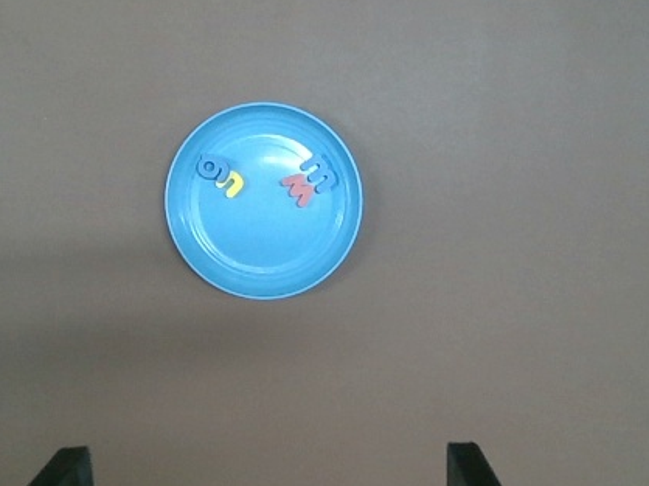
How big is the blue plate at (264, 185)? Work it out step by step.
Actual size ≈ 19.7 cm
Edges: (165, 201), (362, 201)
Apparent size = 362 - 165 = 197 px
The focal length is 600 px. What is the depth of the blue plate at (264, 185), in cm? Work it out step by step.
Distance from the camera = focal length * actual size / apparent size = 600 * 19.7 / 197 = 60.0 cm
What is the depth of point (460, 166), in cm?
62.4
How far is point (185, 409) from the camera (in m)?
0.649
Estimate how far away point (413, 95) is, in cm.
61.4
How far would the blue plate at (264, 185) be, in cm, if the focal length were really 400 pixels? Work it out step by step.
Distance from the camera = focal length * actual size / apparent size = 400 * 19.7 / 197 = 40.0 cm
